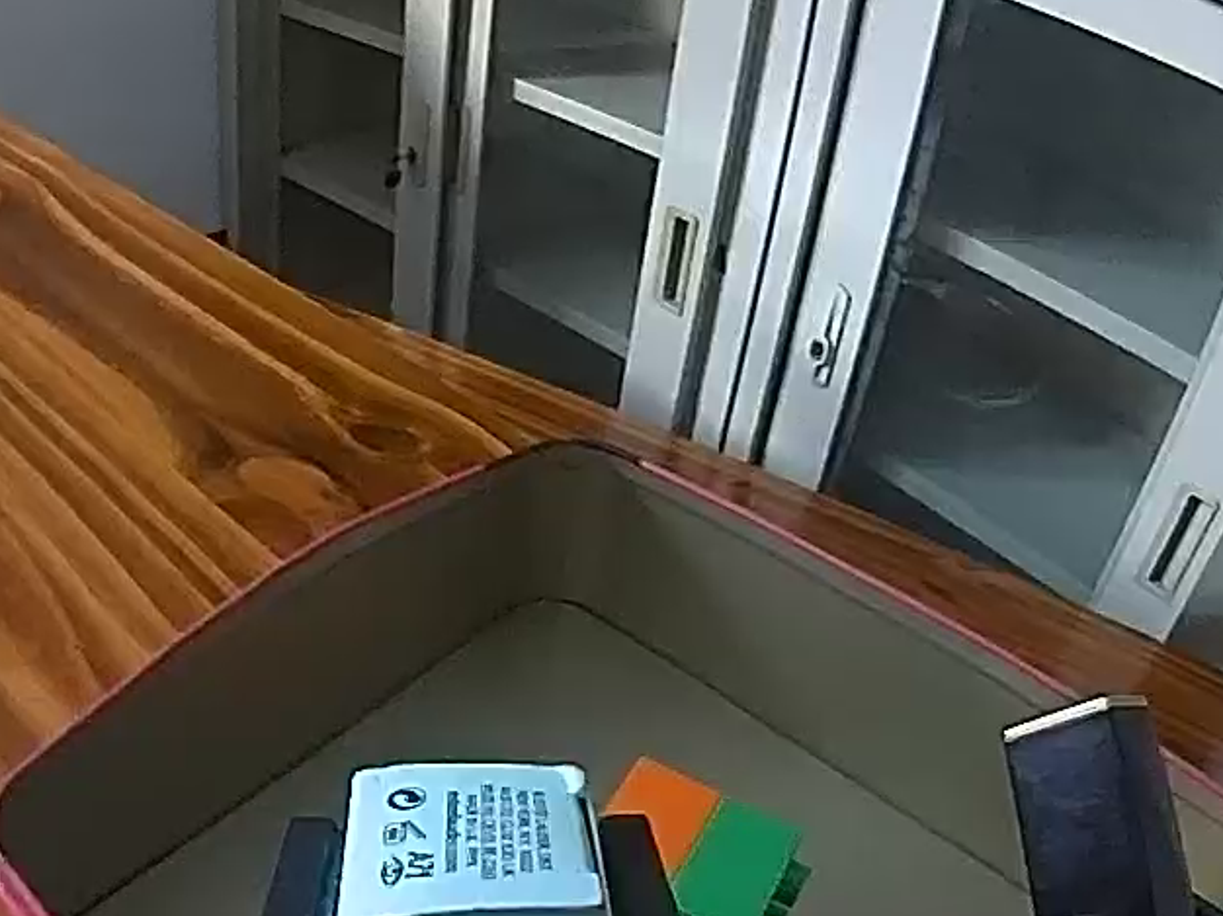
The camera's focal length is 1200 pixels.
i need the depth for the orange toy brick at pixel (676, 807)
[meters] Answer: 0.238 metres.
